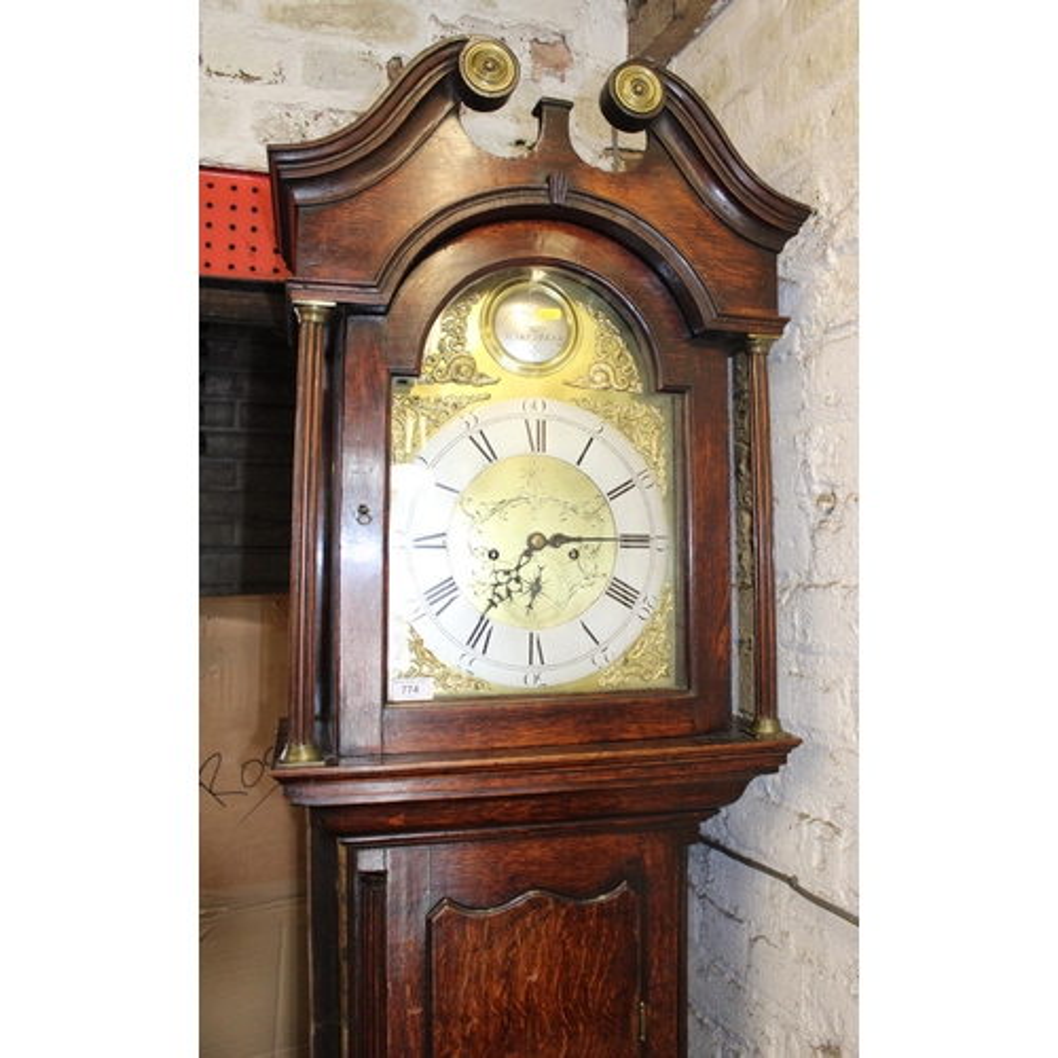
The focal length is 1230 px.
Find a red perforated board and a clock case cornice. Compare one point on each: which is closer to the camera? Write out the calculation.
Red perforated board: pixel (238, 227), depth ≈ 159.4 cm
Clock case cornice: pixel (536, 183), depth ≈ 125.6 cm
Compare the depths: 125.6 < 159.4
Closer: clock case cornice
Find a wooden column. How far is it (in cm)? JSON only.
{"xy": [305, 534], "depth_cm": 119.8}
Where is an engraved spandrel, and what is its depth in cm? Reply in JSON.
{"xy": [646, 650], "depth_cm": 131.3}
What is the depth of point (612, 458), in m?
1.310
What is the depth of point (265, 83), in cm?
163.6
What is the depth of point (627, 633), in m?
1.306
